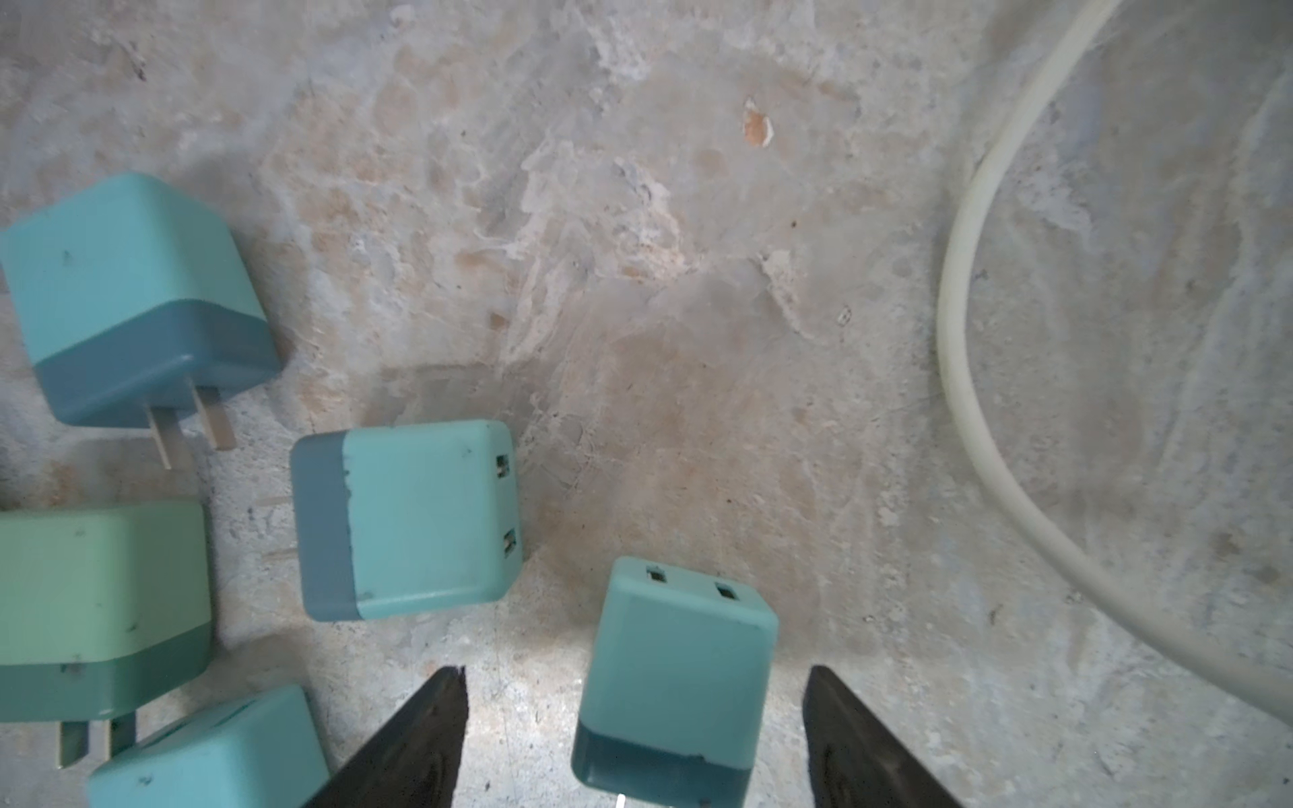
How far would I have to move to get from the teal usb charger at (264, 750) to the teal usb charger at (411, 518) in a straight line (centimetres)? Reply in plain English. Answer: Straight line: 6.9 cm.
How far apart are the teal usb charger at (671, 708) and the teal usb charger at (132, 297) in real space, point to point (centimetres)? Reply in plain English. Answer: About 15.0 cm apart.
